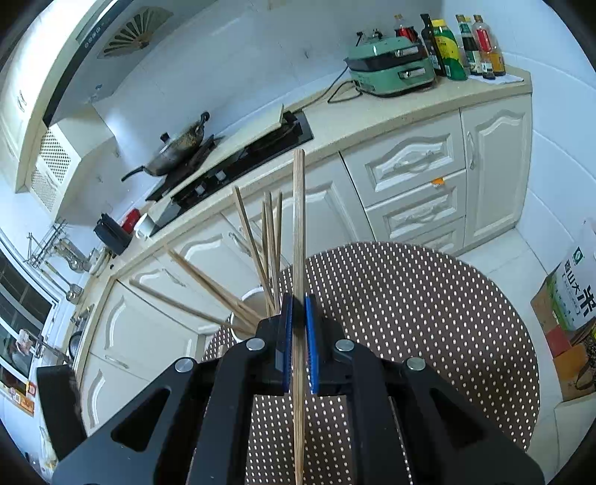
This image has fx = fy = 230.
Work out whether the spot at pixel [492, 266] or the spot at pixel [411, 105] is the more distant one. The spot at pixel [492, 266].
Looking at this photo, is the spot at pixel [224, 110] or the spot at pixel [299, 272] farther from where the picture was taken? The spot at pixel [224, 110].
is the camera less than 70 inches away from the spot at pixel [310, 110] Yes.
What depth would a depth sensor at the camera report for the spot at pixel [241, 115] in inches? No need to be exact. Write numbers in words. Thirty-nine inches.
